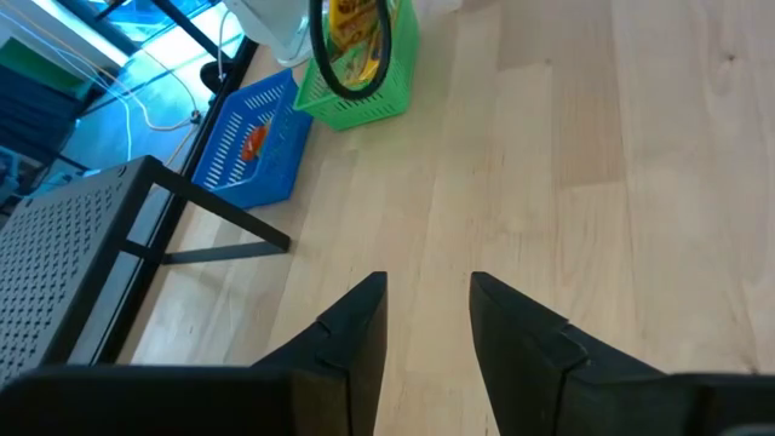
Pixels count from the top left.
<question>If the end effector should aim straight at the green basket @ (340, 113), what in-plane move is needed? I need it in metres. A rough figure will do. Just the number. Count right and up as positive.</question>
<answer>-0.06, +0.02</answer>
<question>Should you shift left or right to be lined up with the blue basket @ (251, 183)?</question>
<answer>left</answer>
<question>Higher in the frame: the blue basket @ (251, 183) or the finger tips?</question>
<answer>the blue basket @ (251, 183)</answer>
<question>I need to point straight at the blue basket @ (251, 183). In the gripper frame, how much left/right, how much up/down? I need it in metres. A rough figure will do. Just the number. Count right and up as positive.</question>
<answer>-0.15, -0.04</answer>
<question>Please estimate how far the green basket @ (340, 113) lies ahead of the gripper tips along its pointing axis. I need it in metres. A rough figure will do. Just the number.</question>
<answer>0.32</answer>
